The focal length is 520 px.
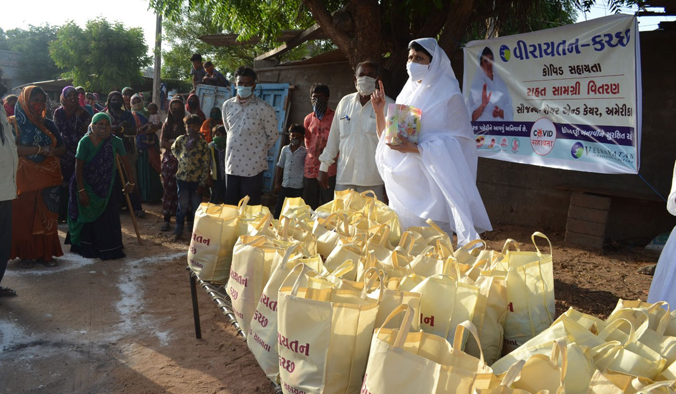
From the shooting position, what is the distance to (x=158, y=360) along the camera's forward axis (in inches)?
137

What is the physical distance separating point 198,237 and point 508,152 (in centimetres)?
431

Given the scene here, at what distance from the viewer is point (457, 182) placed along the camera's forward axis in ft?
10.8

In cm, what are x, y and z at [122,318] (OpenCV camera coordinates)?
(-175, 99, 420)

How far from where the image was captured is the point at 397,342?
4.52ft

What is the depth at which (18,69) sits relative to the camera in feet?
151

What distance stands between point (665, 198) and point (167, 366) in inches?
221

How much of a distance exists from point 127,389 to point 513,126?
15.9ft

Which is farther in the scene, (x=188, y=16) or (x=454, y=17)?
(x=188, y=16)

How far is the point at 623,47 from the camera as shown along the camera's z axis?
4.93m

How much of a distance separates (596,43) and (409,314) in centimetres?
478

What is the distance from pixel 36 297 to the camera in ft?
15.0

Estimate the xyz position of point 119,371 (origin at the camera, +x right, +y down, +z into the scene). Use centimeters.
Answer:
(-140, 112, 330)

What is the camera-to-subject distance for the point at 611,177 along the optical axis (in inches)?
255

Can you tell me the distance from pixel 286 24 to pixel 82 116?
3639 millimetres

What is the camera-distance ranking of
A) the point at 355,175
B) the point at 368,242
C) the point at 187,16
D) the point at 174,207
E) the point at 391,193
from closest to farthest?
the point at 368,242 → the point at 391,193 → the point at 355,175 → the point at 174,207 → the point at 187,16

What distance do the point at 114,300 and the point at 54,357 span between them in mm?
1151

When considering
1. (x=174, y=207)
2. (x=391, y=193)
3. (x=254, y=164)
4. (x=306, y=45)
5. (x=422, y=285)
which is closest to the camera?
(x=422, y=285)

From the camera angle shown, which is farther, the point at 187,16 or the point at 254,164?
the point at 187,16

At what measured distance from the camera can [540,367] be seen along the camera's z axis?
1.31 meters

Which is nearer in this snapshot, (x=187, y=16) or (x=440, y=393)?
(x=440, y=393)

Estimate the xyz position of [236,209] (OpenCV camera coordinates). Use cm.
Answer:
(-62, 8, 315)

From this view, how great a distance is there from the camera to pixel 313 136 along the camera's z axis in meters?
6.24
